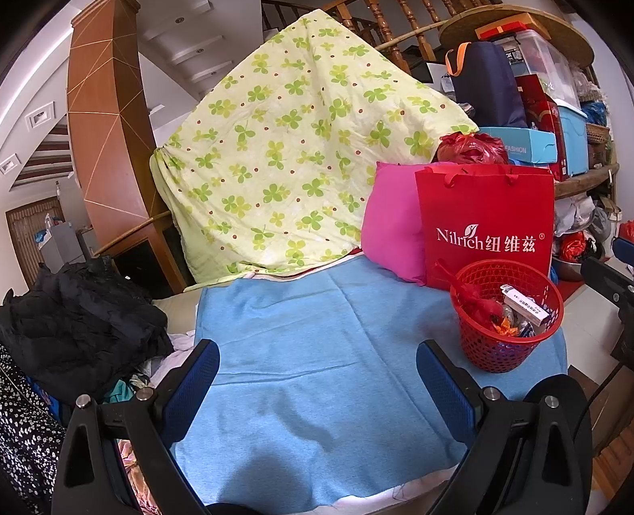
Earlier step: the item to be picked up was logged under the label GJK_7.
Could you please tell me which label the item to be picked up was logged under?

GJK_7

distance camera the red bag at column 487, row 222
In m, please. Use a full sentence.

The red bag at column 487, row 222 sits 0.426 m from the camera.

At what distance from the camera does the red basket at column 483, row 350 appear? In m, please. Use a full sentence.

The photo places the red basket at column 483, row 350 at a depth of 0.335 m.

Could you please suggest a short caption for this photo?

Cluttered sofa with household items

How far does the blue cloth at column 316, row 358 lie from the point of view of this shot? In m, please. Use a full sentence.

The camera depth at the blue cloth at column 316, row 358 is 0.539 m.

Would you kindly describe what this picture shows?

A robot's or hand-held gripper's jaws reach towards a seat covered with patterned and blue cloths, with a pink cushion, a red bag, a basket and piled clothes around it in a home.

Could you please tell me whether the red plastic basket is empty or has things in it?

It has things in it

